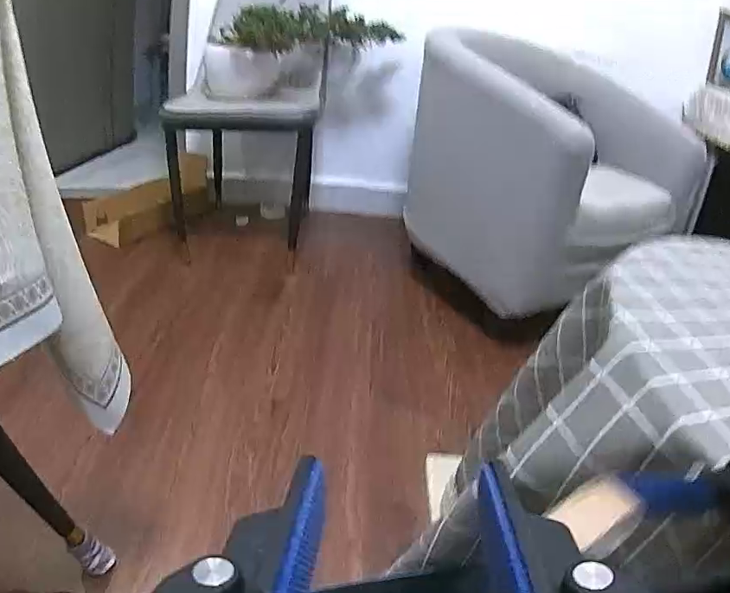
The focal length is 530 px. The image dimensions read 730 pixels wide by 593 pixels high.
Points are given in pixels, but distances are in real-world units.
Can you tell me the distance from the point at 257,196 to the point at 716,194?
60.77 inches

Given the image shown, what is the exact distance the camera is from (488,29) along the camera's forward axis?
150.2cm

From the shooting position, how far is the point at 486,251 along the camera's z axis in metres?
1.148

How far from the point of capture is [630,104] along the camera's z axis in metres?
1.339

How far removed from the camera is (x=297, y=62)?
4.656 feet

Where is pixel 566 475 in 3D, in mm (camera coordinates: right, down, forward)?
(121, 107, 291)

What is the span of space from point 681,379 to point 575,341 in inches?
5.74

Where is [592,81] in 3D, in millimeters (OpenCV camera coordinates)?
(680, -670, 1424)

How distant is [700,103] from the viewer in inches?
58.84

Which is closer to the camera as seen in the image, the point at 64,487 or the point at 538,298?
the point at 64,487

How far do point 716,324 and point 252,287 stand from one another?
1134mm

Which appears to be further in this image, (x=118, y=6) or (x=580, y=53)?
(x=118, y=6)

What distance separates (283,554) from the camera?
0.085 m

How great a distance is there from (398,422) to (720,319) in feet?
2.260

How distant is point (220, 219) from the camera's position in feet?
5.454

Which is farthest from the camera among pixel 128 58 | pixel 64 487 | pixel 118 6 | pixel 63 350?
pixel 128 58

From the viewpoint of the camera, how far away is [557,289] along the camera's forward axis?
1.114 meters

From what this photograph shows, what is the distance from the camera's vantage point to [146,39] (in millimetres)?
2349

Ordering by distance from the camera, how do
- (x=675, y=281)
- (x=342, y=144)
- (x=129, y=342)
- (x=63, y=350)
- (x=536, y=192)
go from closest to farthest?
1. (x=675, y=281)
2. (x=63, y=350)
3. (x=536, y=192)
4. (x=129, y=342)
5. (x=342, y=144)

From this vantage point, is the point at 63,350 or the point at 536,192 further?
the point at 536,192

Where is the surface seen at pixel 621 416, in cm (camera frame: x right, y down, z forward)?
(14.3, 6.6, 26.7)

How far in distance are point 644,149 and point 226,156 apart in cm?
131.9

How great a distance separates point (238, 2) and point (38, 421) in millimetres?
1261
